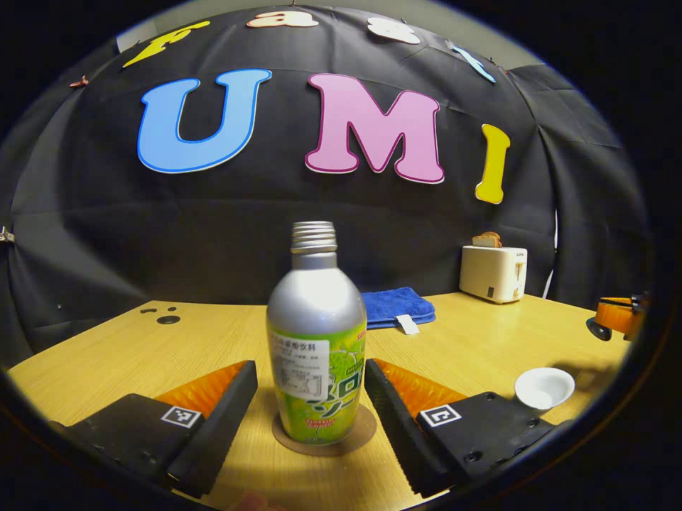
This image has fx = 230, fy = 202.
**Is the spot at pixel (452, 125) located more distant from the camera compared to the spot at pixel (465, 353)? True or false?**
true

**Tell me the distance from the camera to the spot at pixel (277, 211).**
Roughly 17.2 inches from the viewpoint.

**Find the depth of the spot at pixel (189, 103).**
That's 11.8 inches.

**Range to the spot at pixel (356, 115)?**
I'd estimate 15.9 inches.

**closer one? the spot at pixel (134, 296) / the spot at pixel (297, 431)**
The spot at pixel (297, 431), I think.

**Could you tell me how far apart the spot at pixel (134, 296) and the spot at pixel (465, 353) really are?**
approx 29.1 inches

